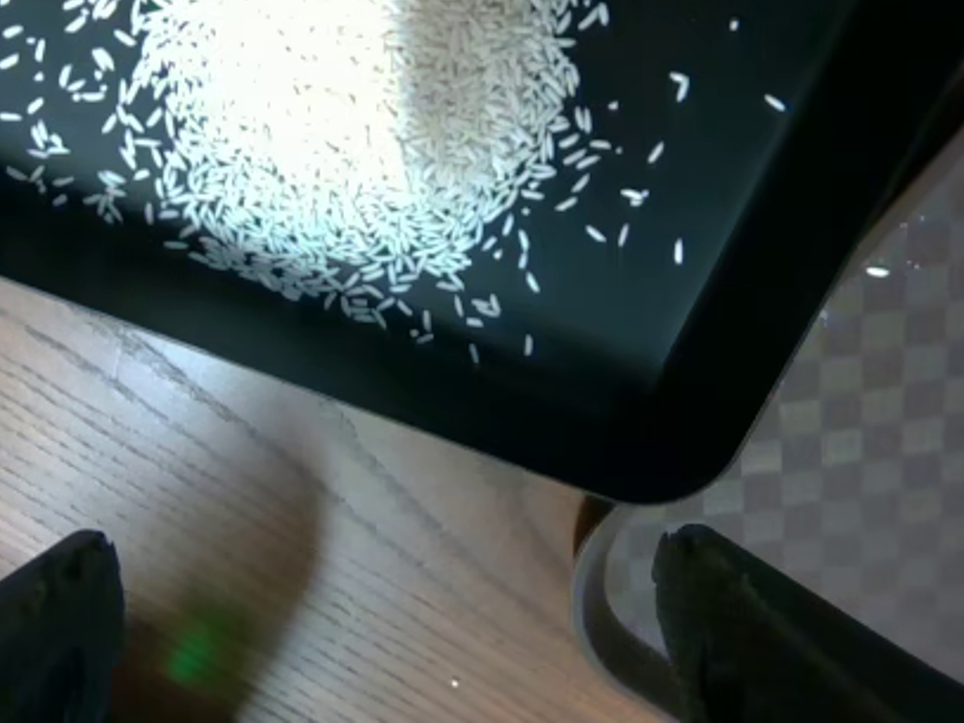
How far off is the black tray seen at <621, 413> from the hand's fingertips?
roughly 0.159 meters
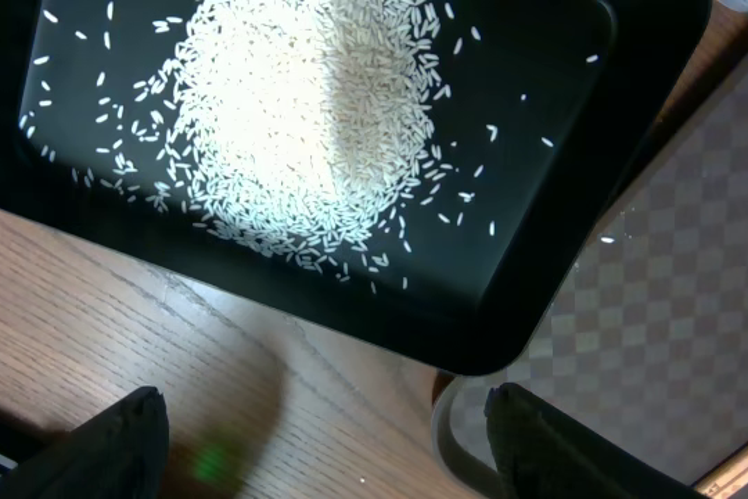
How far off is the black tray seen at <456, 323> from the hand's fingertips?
roughly 0.160 meters
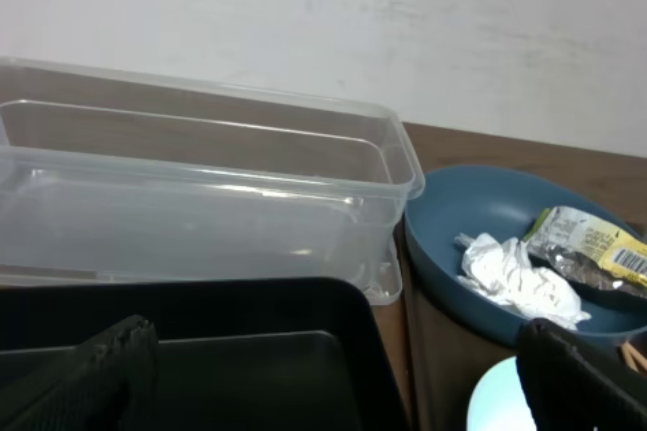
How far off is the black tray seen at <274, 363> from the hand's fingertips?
roughly 0.192 meters
